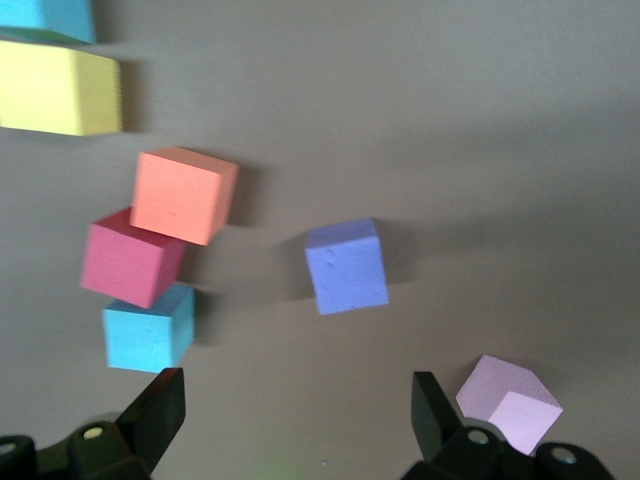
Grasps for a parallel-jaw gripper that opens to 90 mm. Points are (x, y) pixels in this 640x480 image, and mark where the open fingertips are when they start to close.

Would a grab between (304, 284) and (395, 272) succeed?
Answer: Yes

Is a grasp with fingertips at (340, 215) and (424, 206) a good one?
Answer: No

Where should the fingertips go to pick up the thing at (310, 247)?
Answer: [[302, 271], [391, 255]]

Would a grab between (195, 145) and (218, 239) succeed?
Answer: Yes

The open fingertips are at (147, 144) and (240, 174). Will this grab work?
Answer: Yes

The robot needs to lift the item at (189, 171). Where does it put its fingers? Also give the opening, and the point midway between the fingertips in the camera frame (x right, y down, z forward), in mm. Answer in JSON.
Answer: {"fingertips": [[154, 140], [233, 214]], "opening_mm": 86, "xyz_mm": [-106, -55, 323]}

